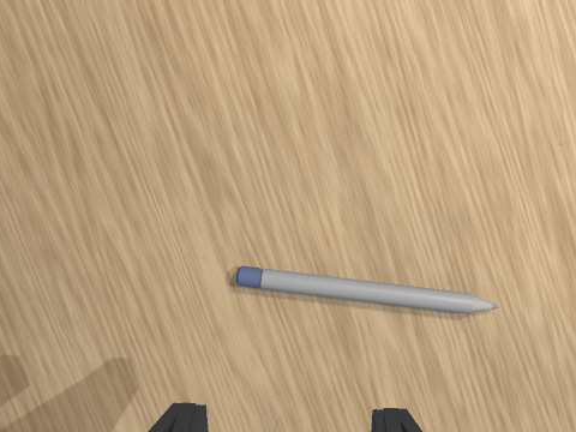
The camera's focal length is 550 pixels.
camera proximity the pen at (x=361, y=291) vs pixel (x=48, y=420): The pen at (x=361, y=291)
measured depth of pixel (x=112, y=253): 0.22 m
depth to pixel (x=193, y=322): 0.22 m
